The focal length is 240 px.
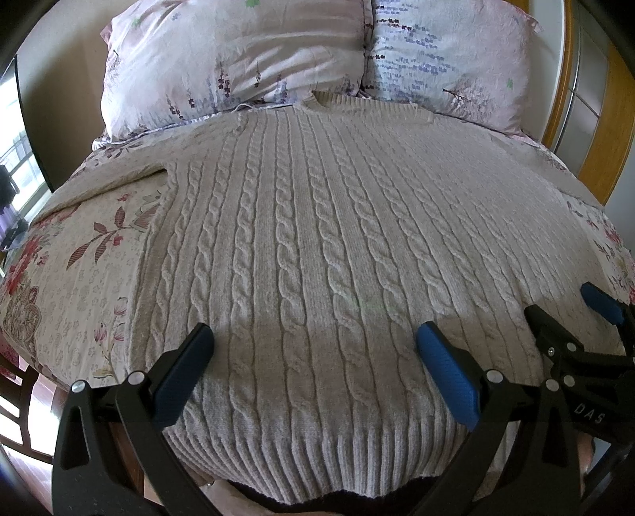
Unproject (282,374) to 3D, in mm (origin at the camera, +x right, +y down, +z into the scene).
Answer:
(-15, 51, 101)

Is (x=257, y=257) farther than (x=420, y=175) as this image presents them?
No

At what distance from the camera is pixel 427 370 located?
10.0cm

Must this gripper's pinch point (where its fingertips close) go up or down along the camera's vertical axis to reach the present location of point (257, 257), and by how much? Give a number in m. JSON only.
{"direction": "up", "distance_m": 0.036}

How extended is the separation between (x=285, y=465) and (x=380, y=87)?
0.520m

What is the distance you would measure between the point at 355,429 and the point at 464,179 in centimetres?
24.1

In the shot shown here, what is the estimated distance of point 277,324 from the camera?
0.116 metres

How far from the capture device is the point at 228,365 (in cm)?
10.3

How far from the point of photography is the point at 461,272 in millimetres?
138

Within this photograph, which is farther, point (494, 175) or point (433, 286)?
point (494, 175)

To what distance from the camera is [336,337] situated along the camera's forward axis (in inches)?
4.44

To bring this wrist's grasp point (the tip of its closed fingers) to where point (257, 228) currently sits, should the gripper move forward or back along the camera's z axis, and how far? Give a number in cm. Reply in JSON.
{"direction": "forward", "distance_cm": 2.7}

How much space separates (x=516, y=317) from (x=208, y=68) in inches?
19.17

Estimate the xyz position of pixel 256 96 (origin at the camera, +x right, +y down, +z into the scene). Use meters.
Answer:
(-0.102, -0.280, 0.341)

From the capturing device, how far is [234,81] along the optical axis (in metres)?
0.303

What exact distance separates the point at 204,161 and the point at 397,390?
25.9cm

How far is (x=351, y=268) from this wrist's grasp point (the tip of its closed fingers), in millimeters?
37

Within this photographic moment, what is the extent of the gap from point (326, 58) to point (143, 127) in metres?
0.361

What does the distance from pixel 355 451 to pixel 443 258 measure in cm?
12.3

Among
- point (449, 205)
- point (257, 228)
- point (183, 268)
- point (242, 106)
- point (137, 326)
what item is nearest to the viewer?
point (137, 326)

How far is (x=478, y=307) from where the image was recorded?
121 millimetres

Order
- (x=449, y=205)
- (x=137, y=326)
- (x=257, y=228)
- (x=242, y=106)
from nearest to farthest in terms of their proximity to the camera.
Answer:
1. (x=137, y=326)
2. (x=257, y=228)
3. (x=449, y=205)
4. (x=242, y=106)

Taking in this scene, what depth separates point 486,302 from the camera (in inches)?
4.80

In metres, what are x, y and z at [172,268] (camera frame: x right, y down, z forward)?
(-0.091, 0.005, 0.136)

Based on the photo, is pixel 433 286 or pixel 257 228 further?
pixel 257 228

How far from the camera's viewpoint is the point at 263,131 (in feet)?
0.885

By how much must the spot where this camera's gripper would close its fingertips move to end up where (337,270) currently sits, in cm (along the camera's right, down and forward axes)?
(1.3, -2.9, 0.8)
